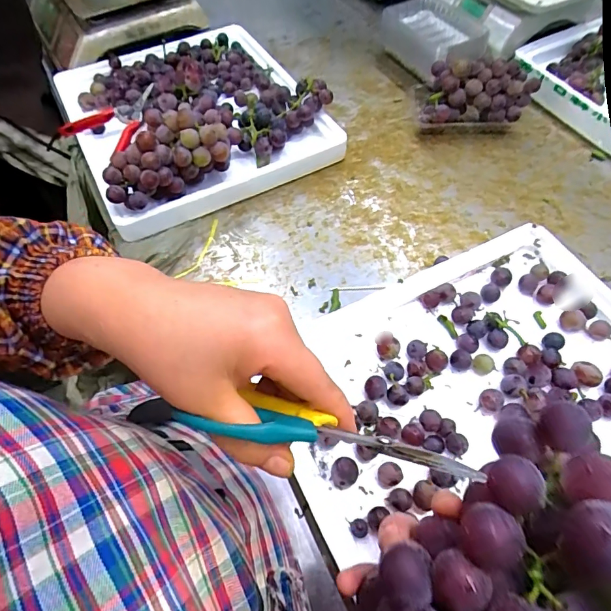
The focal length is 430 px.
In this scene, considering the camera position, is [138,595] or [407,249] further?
[407,249]

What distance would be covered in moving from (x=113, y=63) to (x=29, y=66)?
0.599 ft

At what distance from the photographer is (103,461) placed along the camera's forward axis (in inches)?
8.32

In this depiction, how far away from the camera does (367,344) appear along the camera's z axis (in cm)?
51.6

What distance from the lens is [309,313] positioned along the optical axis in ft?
1.834

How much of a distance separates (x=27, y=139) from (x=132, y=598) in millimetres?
931

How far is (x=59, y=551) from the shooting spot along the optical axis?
172 millimetres

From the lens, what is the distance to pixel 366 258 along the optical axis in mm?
603

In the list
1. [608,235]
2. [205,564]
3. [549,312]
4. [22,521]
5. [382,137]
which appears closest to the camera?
[22,521]

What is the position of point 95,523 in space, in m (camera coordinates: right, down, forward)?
(-0.092, 0.096, 0.187)

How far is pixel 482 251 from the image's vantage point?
55.4 centimetres

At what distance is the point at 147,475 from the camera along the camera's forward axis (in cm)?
22.6

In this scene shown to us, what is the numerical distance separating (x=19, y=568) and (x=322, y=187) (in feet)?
1.983

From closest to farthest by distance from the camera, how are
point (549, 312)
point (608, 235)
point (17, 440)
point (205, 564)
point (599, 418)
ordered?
point (17, 440), point (205, 564), point (599, 418), point (549, 312), point (608, 235)

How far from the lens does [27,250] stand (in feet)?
0.762

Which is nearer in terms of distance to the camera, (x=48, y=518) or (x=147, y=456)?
(x=48, y=518)

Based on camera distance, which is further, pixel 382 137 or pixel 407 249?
pixel 382 137

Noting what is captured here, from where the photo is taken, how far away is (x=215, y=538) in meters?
0.234

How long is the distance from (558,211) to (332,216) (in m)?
0.333

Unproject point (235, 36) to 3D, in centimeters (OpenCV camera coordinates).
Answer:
(-14.3, -54.7, 86.8)

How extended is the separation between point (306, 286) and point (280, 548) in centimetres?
32.8

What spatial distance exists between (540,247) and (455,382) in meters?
0.231

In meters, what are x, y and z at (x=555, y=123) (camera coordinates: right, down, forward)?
(0.425, -0.309, 0.726)
